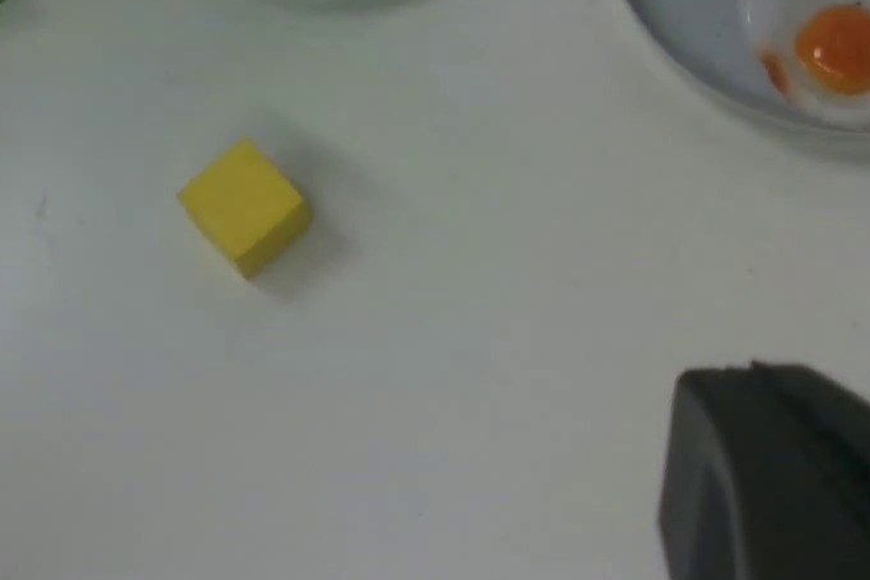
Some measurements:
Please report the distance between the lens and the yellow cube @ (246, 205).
About 431 millimeters from the camera.
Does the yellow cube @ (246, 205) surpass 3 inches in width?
No.
